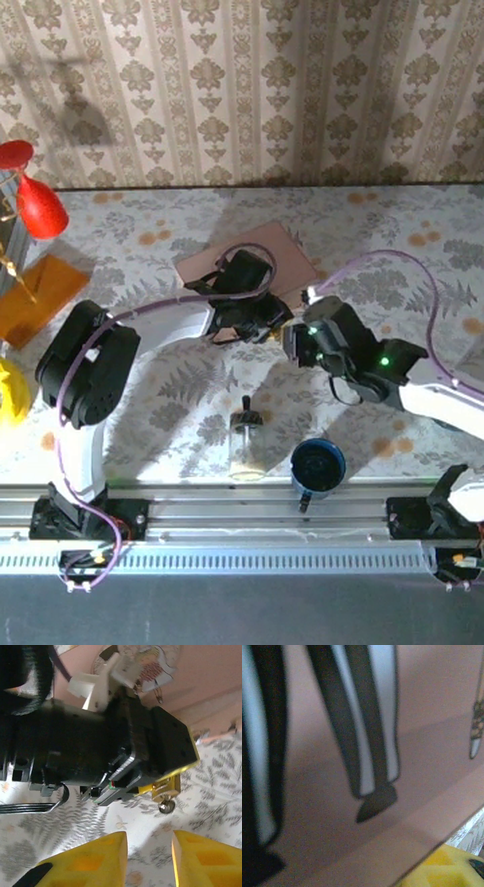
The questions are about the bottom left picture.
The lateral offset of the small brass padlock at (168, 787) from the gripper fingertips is 1.8 cm right.
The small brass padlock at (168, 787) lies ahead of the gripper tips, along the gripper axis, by 7.7 cm.
